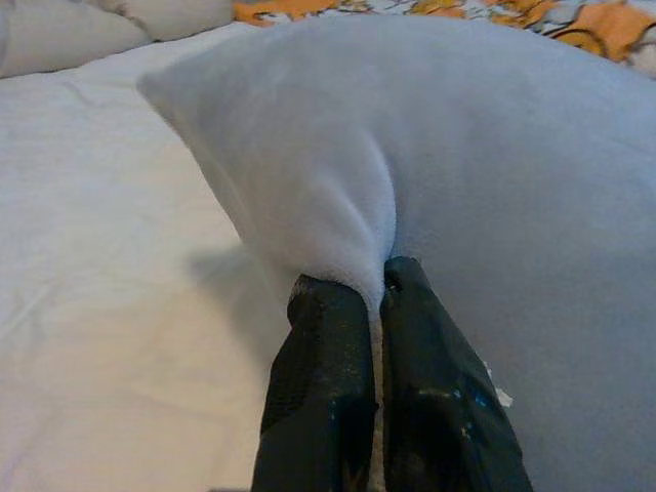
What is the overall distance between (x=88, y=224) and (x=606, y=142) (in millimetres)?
460

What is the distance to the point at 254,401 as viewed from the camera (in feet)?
0.918

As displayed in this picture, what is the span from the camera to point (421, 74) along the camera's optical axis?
136 mm

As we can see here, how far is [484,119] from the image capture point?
12.3 cm

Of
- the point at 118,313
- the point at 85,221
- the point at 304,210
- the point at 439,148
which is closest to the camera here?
the point at 304,210

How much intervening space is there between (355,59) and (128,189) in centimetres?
42.0

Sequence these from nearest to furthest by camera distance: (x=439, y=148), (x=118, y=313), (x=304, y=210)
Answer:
(x=304, y=210), (x=439, y=148), (x=118, y=313)

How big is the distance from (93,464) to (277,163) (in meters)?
0.237

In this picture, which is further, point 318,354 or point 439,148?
point 439,148

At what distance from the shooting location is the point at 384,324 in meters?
0.073

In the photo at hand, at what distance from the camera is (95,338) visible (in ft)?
1.046

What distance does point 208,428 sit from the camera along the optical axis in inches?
10.44

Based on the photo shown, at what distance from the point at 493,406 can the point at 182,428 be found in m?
0.252

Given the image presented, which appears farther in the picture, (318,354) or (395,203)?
(395,203)

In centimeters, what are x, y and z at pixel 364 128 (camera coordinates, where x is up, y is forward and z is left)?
(3.3, 11.4, -0.9)

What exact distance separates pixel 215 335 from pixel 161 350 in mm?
40

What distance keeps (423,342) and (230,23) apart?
1.114 meters

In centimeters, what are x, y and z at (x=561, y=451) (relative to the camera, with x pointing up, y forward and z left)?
(-3.8, 7.8, -4.3)

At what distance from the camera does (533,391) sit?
8.3 cm

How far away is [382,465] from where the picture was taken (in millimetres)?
70

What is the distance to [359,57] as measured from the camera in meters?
0.149

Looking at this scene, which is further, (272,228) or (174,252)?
(174,252)

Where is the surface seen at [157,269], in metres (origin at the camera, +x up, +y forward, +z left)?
(-0.019, 0.379, 0.159)
